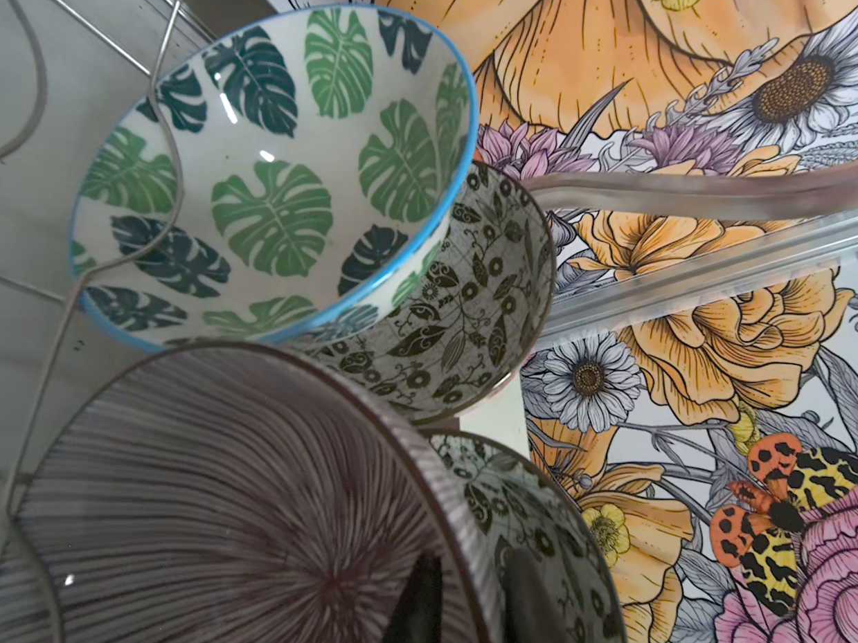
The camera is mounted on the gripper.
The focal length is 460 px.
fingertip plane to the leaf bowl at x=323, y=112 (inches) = 5
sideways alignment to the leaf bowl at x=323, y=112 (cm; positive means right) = -6
